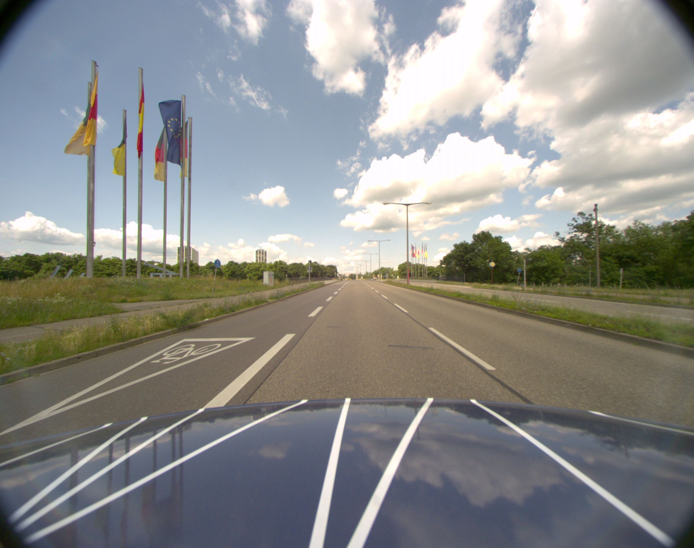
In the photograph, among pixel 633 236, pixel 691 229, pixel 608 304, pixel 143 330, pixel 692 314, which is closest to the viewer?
pixel 143 330

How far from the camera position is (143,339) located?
6.63 metres

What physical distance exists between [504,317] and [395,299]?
7356 millimetres

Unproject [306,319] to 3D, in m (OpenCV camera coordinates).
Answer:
(-1.65, 1.69, 9.74)

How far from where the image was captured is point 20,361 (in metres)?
4.76

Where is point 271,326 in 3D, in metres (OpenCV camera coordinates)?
(-2.69, 1.74, 8.52)

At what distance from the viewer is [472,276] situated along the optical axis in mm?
47625

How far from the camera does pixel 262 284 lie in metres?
28.7

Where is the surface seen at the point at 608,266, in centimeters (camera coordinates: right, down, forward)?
(3262, -129, 3049)

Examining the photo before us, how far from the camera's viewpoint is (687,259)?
2861 cm

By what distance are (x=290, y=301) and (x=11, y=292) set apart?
57.1 feet

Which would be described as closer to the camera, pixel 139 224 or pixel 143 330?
pixel 143 330

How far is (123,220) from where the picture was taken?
26449 mm

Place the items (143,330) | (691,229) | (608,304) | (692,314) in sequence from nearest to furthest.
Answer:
(143,330) → (692,314) → (608,304) → (691,229)

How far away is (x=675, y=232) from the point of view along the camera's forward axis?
1003 inches

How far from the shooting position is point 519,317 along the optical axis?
8.18 m

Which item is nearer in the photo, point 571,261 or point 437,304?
point 437,304

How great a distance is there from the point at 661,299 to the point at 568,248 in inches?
1293

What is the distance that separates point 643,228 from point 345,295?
4064cm

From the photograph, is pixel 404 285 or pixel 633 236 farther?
pixel 633 236

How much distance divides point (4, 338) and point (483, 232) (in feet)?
178

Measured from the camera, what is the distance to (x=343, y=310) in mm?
11690

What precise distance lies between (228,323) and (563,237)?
56.9 m
